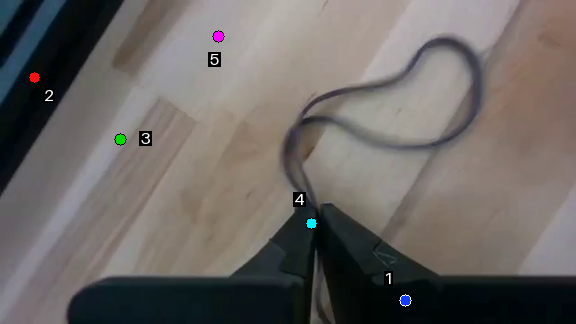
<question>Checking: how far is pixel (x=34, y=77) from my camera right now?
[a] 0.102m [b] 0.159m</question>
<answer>a</answer>
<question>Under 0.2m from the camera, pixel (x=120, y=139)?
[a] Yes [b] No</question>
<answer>a</answer>
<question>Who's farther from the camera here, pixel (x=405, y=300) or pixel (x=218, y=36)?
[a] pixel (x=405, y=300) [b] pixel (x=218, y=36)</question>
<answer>b</answer>
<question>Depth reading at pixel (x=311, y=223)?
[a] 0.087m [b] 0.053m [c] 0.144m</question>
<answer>a</answer>
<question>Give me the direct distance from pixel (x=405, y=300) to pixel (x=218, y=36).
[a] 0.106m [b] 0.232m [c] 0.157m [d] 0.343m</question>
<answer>a</answer>
